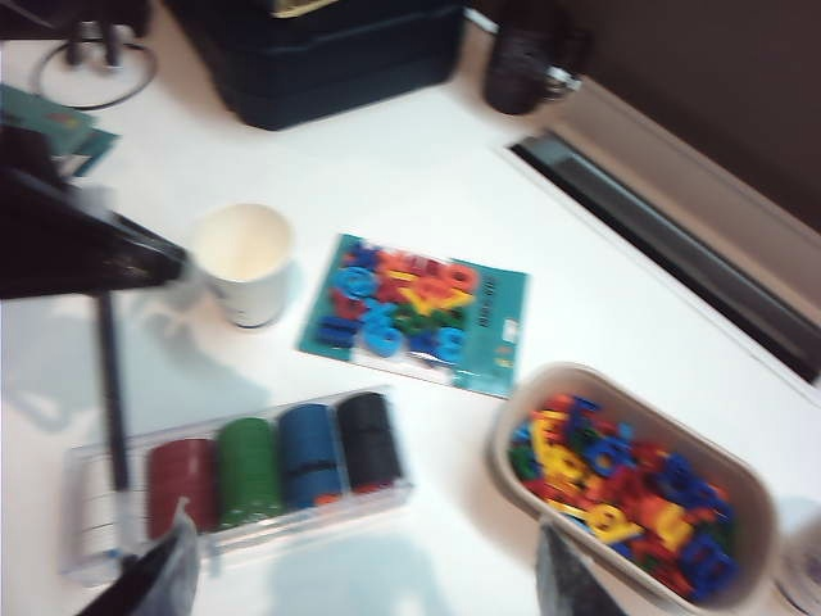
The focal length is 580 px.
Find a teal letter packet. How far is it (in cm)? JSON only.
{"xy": [411, 309], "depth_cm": 48.4}
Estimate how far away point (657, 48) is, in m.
0.58
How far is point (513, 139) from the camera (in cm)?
64.4
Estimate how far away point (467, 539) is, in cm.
39.7
